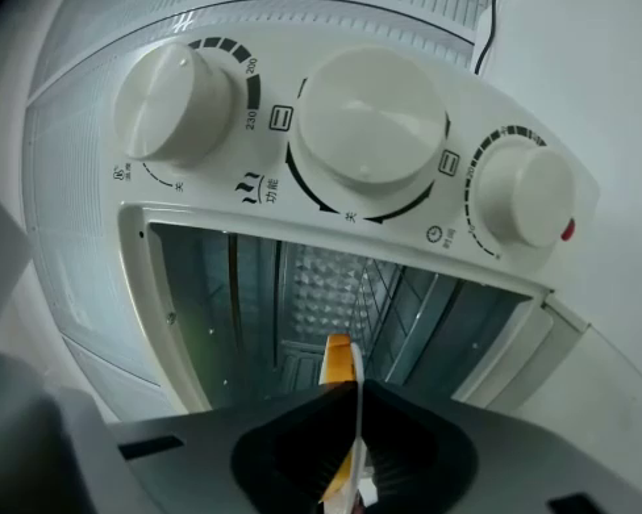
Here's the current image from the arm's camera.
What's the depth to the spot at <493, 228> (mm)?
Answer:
~58 mm
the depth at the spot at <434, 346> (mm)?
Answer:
~172 mm
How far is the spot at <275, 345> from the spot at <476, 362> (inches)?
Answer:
~13.7 in
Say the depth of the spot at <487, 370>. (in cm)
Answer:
~10.2 cm
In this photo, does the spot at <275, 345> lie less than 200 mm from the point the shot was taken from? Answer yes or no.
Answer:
no
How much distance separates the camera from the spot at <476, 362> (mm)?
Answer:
~117 mm
